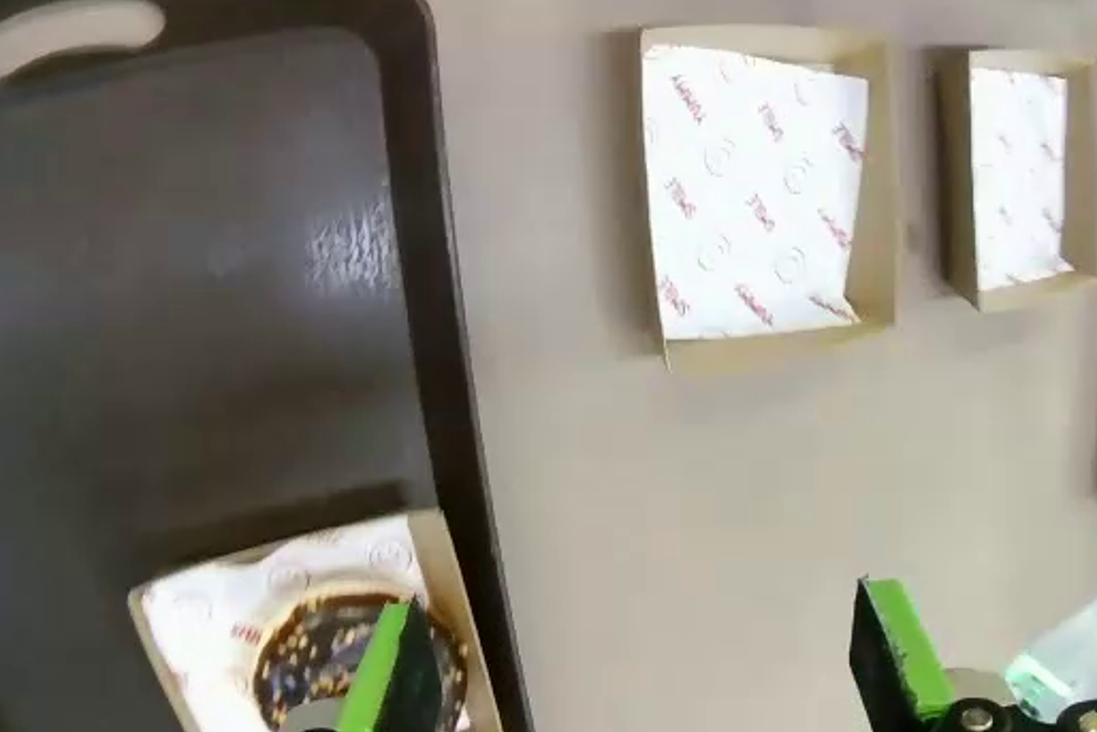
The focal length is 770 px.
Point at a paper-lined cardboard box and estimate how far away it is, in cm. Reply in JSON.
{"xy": [856, 56], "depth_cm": 34.5}
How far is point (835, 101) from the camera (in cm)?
36.1
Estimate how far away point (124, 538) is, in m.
0.26
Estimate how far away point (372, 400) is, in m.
0.29
